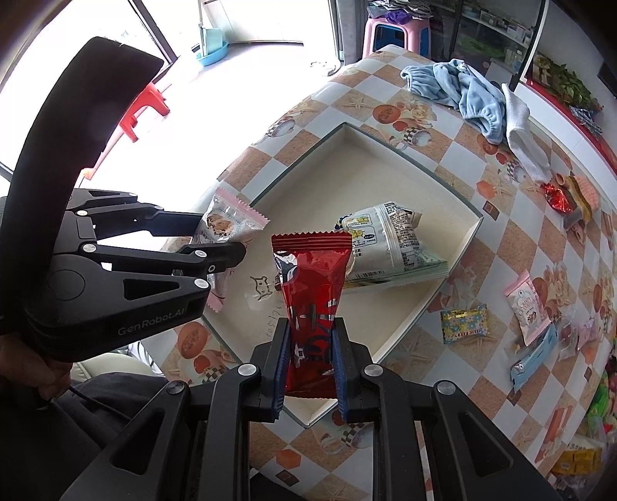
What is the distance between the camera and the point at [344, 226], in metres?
0.213
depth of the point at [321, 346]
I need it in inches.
4.2
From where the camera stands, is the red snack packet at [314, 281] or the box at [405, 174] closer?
red snack packet
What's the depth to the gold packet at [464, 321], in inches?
8.3
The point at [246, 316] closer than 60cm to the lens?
yes
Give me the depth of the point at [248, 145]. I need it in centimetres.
31.4
